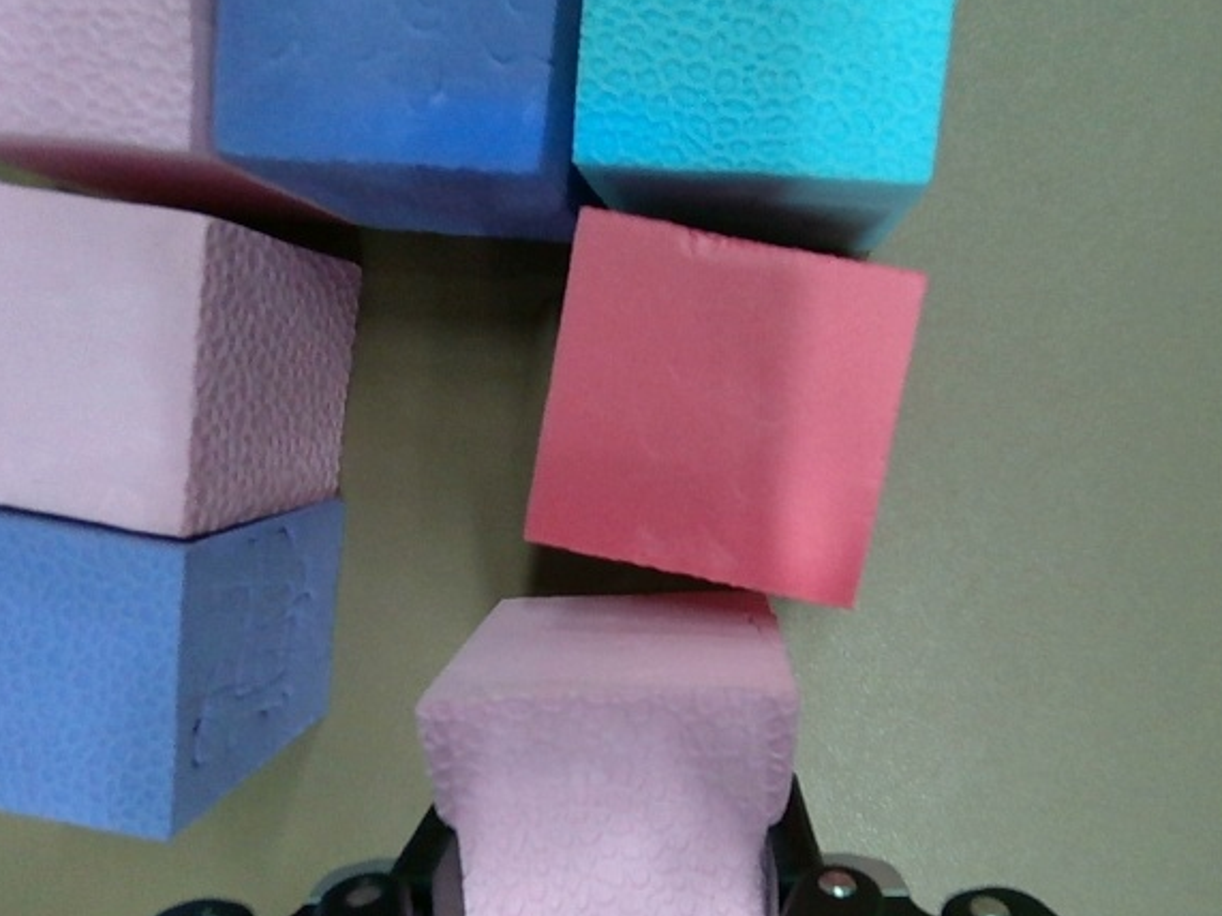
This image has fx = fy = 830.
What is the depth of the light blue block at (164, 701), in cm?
16.5
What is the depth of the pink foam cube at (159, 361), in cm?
15.1
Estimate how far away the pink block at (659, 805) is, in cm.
12.7
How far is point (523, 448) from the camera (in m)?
0.207
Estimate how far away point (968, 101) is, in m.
0.190
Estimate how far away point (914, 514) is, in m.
0.203
